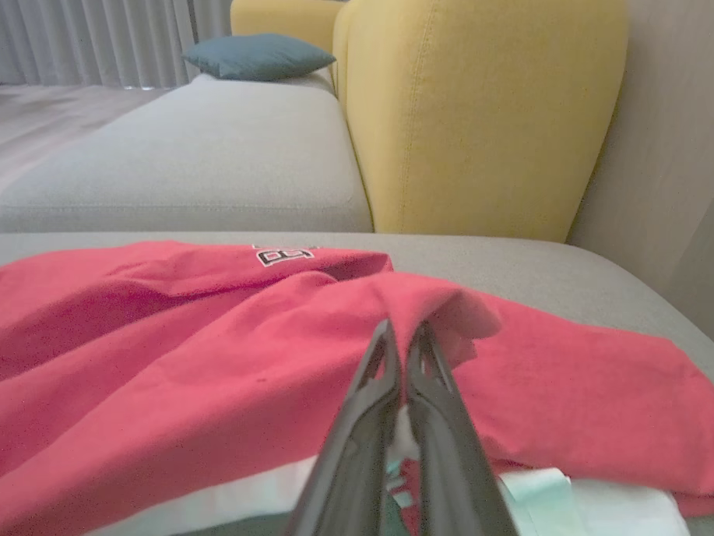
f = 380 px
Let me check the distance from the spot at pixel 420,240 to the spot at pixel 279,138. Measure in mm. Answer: 482 millimeters.
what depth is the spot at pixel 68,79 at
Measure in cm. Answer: 333.1 centimeters.
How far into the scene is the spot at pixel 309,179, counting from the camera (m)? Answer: 0.649 meters.
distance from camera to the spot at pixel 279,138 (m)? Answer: 0.808 meters.
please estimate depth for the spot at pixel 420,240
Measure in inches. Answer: 17.6 inches.
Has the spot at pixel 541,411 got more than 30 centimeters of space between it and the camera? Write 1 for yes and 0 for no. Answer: 0
